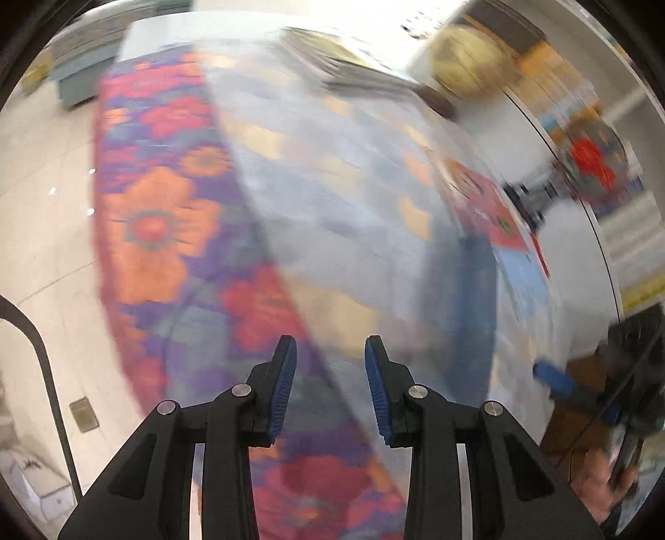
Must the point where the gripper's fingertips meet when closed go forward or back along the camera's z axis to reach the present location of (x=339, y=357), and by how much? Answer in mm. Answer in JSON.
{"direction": "forward", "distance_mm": 76}

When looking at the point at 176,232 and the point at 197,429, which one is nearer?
the point at 197,429

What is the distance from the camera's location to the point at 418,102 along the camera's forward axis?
486mm

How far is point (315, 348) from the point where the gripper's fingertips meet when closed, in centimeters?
7.5

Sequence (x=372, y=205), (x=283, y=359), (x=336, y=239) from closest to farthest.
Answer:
(x=283, y=359) < (x=336, y=239) < (x=372, y=205)

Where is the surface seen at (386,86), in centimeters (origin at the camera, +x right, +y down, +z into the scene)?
(11.2, -37.4, 38.7)

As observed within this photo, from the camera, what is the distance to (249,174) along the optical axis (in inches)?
9.15

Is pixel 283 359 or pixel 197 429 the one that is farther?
pixel 283 359

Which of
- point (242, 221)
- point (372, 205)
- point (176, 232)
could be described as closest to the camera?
point (176, 232)

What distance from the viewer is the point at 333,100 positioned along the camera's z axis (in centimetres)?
33.7

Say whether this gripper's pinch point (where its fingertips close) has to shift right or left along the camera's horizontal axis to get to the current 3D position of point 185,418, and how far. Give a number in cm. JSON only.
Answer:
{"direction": "left", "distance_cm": 5.0}

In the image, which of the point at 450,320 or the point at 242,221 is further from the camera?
the point at 450,320

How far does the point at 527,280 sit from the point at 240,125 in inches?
21.84

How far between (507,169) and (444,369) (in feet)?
1.95

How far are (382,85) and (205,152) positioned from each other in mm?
364

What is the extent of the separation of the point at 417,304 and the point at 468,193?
0.906 feet

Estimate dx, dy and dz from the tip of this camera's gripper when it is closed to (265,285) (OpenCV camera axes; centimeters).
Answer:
(-5.1, -2.8, 7.3)

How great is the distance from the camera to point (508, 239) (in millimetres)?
412

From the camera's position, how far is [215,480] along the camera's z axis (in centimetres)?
4.5

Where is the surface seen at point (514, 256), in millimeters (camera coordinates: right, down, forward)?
(358, -41, 399)

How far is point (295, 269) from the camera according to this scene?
21.8 centimetres

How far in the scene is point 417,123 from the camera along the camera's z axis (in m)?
0.42

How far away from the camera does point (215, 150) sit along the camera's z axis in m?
0.23

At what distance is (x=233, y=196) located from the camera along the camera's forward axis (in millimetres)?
218

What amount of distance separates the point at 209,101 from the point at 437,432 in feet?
1.25

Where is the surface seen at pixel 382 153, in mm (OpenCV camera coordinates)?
(75, -176, 327)

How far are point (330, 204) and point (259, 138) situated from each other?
116 millimetres
